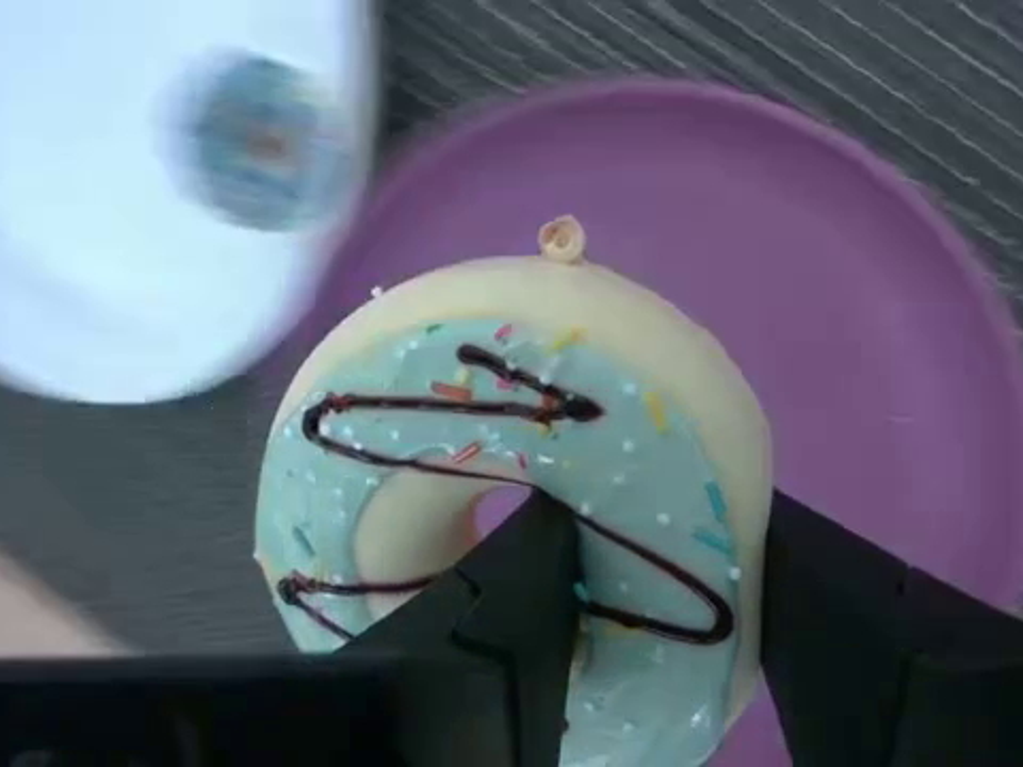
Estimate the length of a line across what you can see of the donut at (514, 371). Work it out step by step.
True span ~ 6.6 cm
Opposite edges: (299, 373), (759, 576)
Apparent span = sqrt((759 - 299)**2 + (576 - 373)**2) = 503 px
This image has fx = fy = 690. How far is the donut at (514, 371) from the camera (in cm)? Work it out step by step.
Distance = focal length * true span / apparent span = 690 * 6.6 / 503 = 9.1 cm
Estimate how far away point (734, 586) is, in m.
0.084
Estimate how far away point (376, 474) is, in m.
0.091
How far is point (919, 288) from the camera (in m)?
0.159
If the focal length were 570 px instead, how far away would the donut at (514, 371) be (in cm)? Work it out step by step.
Distance = focal length * true span / apparent span = 570 * 6.6 / 503 = 7.5 cm
